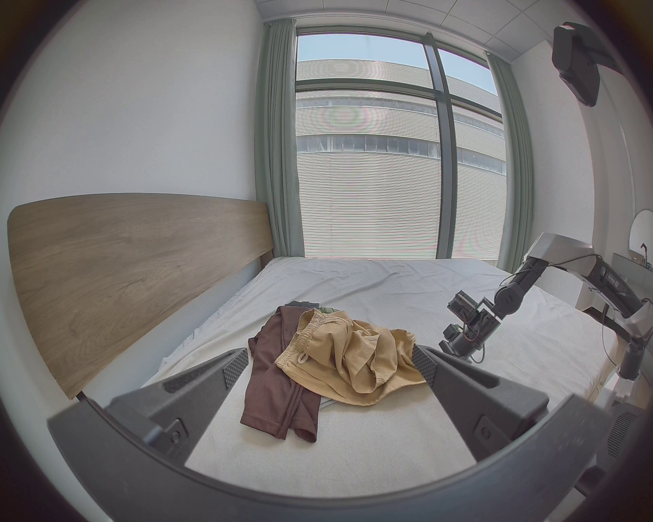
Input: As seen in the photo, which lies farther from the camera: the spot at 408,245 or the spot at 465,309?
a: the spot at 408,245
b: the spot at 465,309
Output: a: the spot at 408,245
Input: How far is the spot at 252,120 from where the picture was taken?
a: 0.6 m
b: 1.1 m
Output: b: 1.1 m
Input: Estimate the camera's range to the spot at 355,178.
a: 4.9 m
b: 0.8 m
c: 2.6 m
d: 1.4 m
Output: d: 1.4 m
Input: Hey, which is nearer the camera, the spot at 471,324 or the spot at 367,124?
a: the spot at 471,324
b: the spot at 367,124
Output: a: the spot at 471,324
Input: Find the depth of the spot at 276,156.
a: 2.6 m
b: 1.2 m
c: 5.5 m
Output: b: 1.2 m
